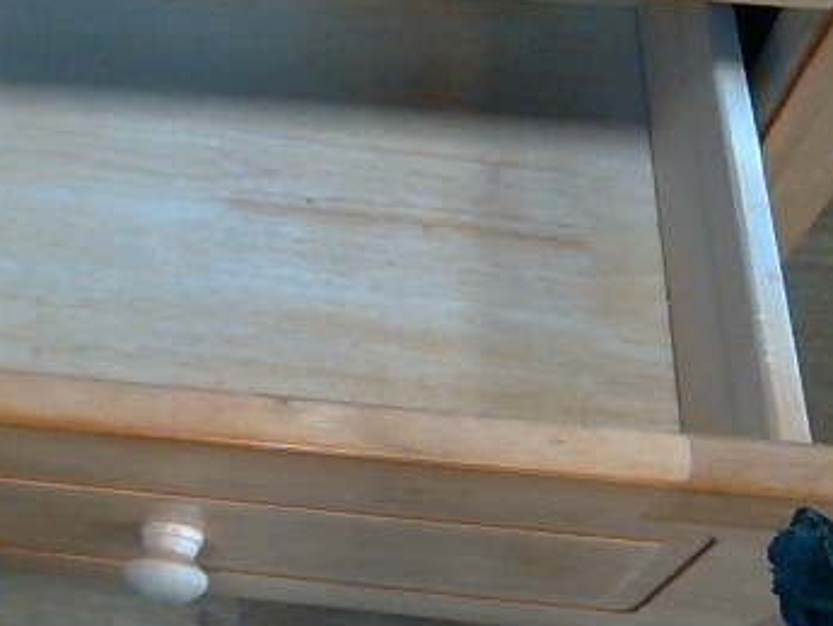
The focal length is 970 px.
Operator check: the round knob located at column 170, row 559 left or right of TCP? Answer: For the round knob located at column 170, row 559, it's left.
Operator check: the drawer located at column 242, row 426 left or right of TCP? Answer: For the drawer located at column 242, row 426, it's left.
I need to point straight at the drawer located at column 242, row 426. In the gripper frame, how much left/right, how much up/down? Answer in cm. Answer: In the tool frame, pointing the fingers straight at the drawer located at column 242, row 426 calls for a shift of 1.8 cm to the left and 6.0 cm down.
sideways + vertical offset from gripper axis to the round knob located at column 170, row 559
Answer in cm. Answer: The gripper should go 4.1 cm to the left and 12.1 cm down.
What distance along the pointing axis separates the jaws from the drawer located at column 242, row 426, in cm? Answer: Looks like 9.9 cm.
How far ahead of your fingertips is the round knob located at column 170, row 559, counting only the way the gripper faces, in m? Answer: I'd say 0.120 m.
